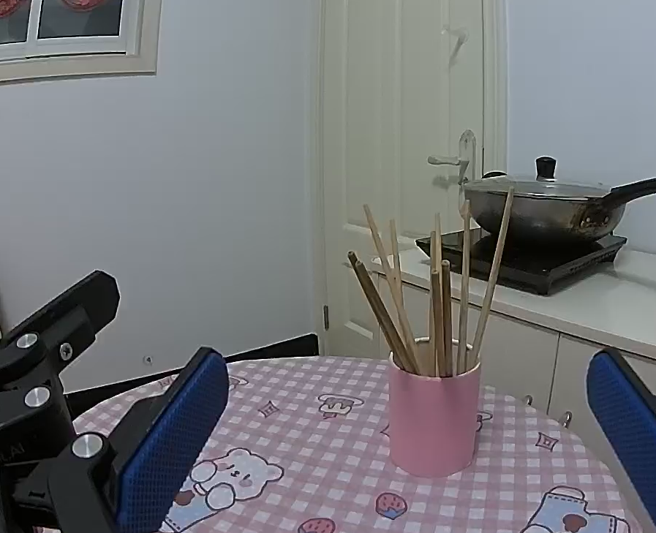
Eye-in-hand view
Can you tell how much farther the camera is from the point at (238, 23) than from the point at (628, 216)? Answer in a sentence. The front-to-back separation from the point at (628, 216) back to the point at (238, 23) is 0.77 metres.
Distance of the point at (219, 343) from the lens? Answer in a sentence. The range from the camera to the point at (219, 343) is 1.89 metres.
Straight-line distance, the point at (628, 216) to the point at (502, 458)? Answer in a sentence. The point at (502, 458) lies at a distance from the point at (628, 216) of about 0.74 metres.
